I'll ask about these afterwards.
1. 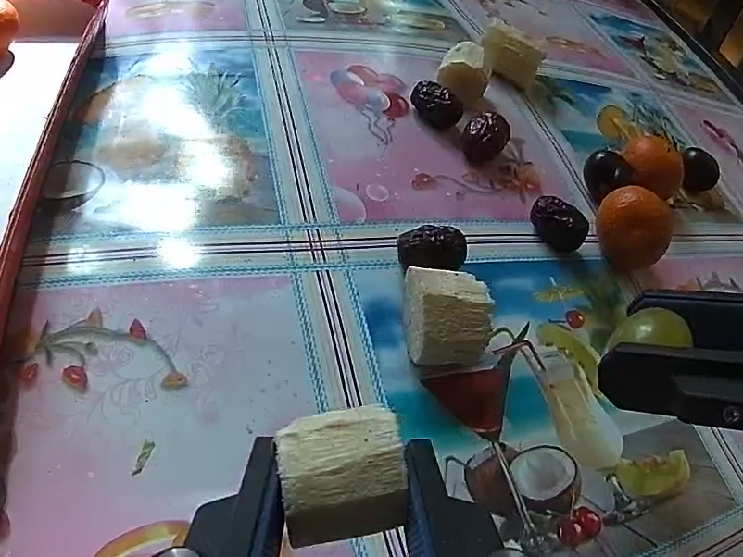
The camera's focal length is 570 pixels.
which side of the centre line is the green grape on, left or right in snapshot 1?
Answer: right
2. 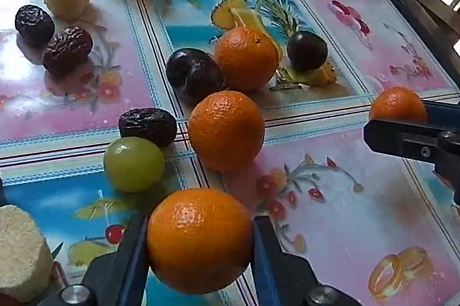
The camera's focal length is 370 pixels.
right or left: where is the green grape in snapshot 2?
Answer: left
